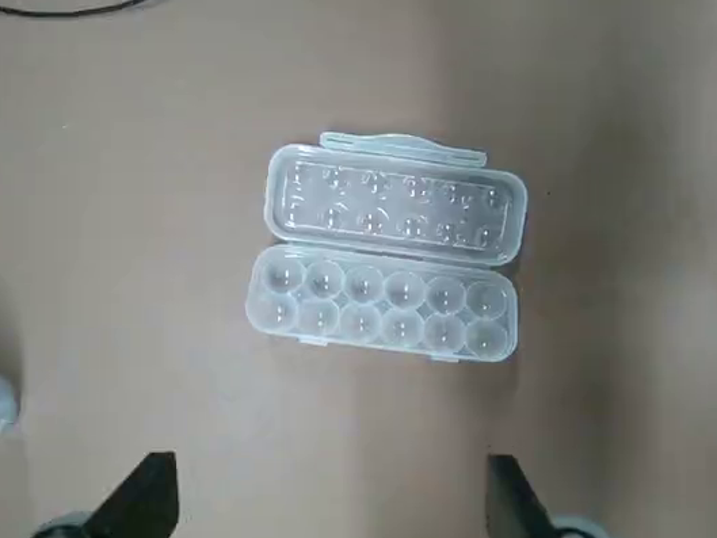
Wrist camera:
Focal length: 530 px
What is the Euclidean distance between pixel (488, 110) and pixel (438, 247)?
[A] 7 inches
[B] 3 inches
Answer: A
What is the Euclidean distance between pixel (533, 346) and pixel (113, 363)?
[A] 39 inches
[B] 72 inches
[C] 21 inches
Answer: C
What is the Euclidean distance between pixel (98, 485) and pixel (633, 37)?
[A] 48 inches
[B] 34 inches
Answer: B
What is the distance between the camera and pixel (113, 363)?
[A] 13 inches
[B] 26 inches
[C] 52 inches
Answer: B
